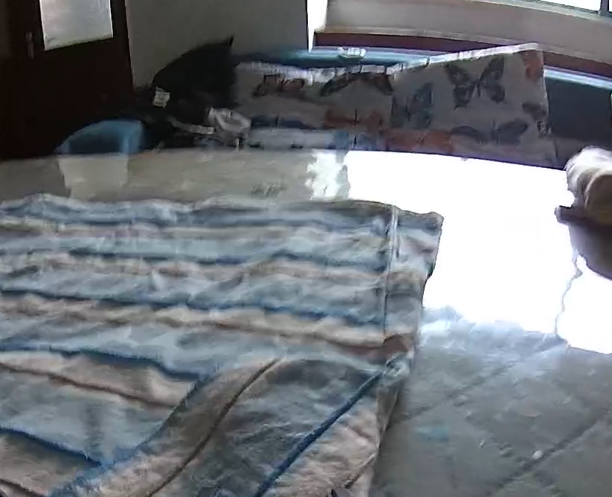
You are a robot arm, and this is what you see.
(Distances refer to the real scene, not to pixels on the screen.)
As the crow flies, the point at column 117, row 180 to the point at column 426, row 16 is 2.4 m.
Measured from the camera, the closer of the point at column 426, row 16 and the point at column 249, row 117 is the point at column 249, row 117.
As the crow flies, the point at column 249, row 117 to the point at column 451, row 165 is 1.5 m.
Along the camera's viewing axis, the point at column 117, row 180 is 0.6 m out.
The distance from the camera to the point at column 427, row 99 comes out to 1.9 m.
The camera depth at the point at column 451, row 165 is 0.6 m.
